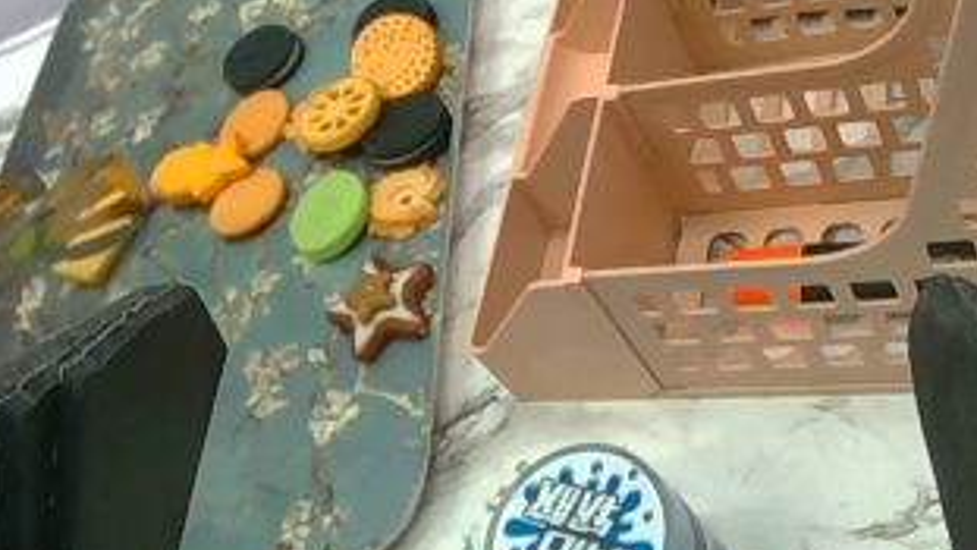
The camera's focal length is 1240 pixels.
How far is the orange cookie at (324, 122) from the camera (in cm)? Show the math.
Physical size ≈ 4.7 cm
Edge pixels: (295, 137), (377, 96)
Size in the image = √((377 - 295)² + (137 - 96)²) = 92 px
Distance from the camera = focal length × physical size / size in the image = 1240 × 4.7 / 92 = 63.3 cm
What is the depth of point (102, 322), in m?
0.128
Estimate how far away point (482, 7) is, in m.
0.663
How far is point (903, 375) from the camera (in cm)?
43.1
